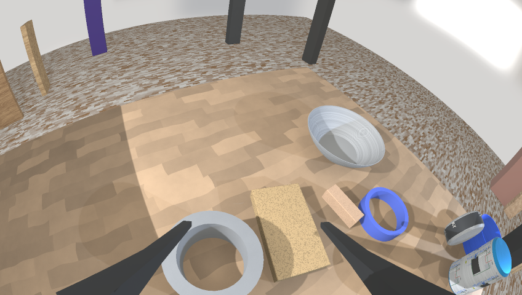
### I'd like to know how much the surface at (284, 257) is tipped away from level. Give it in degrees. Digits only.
0

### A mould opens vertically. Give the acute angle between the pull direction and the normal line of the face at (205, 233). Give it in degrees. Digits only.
90

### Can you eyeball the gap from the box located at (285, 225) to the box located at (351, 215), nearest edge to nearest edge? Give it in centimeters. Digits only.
4.0

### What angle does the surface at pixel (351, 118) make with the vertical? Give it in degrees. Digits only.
34

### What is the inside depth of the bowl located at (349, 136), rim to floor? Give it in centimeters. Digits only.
4.8

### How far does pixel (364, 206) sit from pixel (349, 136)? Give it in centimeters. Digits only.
17.8

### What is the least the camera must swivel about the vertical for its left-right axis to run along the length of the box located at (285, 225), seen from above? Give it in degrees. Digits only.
75

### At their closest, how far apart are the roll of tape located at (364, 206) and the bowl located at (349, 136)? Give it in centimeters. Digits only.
3.8

